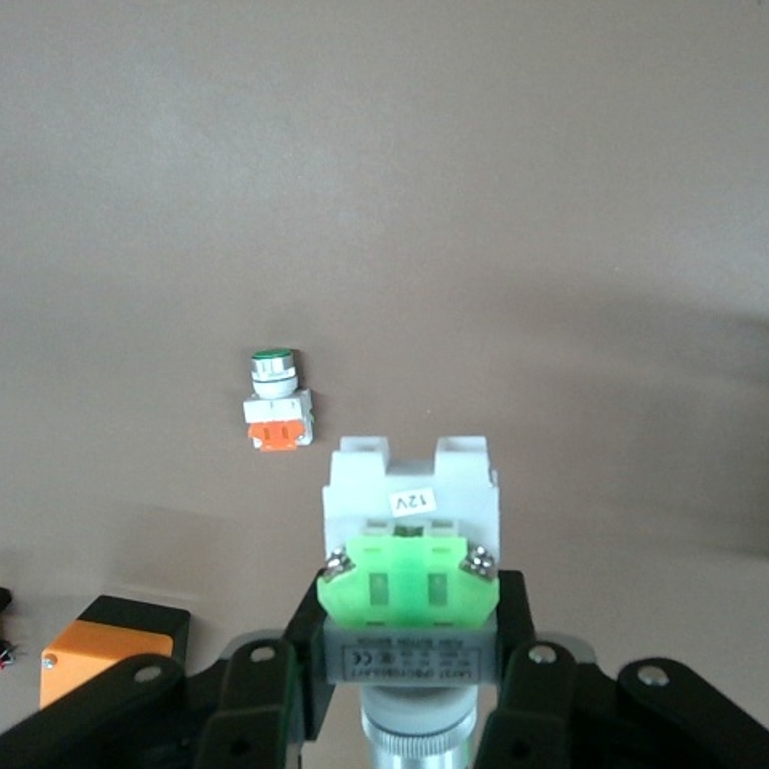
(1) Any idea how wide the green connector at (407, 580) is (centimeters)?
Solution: About 2.0 centimeters across.
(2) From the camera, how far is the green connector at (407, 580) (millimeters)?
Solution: The green connector at (407, 580) sits about 131 millimeters away.
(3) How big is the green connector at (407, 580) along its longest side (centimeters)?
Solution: 3.9 centimeters.
